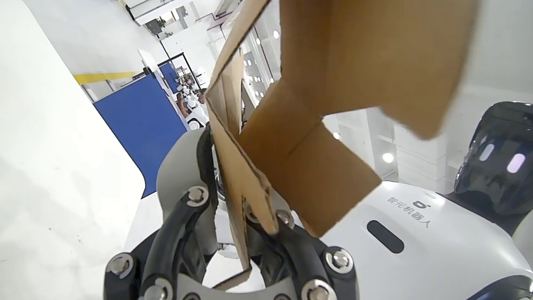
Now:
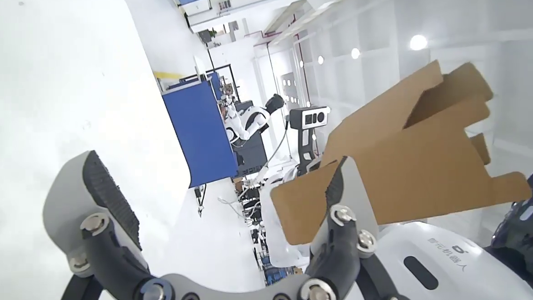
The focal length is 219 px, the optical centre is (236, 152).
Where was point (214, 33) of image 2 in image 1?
[163, 22]
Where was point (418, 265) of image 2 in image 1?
[381, 229]
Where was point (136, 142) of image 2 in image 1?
[54, 158]
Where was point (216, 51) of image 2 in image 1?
[169, 41]
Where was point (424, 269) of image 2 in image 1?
[388, 232]
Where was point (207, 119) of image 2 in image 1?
[159, 115]
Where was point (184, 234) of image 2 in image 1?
hidden
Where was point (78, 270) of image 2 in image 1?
on the gripper
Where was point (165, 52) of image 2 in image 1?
[111, 51]
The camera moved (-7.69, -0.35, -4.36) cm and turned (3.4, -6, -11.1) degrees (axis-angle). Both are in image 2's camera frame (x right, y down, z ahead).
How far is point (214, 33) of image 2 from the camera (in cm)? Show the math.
Match in image 1: (163, 22)
Lens distortion: small
Without the rotation = (163, 22) rotated by (-3.4, 6, 11.1) degrees = (213, 33)
Shift in x = 213 − 214 = -1 px, too small to triangulate
Depth by eye ≈ 696.2 cm
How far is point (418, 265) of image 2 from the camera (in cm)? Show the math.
Match in image 1: (381, 229)
Lens distortion: too large to triangulate
Depth by eye ≈ 37.0 cm
